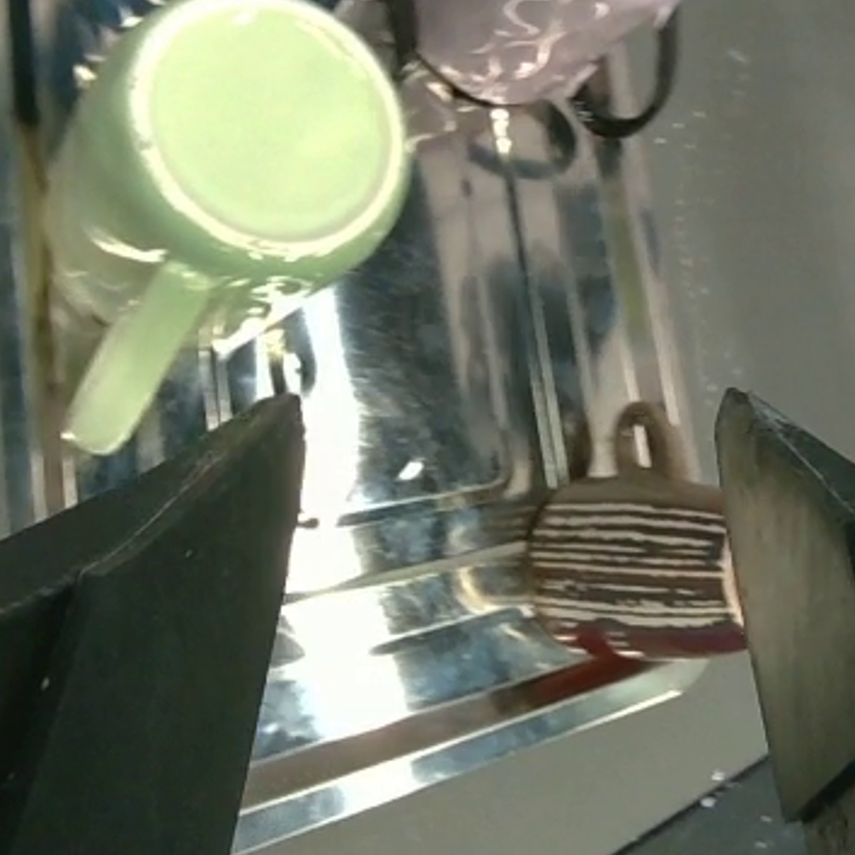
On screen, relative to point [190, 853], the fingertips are higher.
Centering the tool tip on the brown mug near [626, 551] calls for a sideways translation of 40 mm right.
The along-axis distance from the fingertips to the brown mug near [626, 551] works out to 58 mm.
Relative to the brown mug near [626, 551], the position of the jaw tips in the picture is higher.
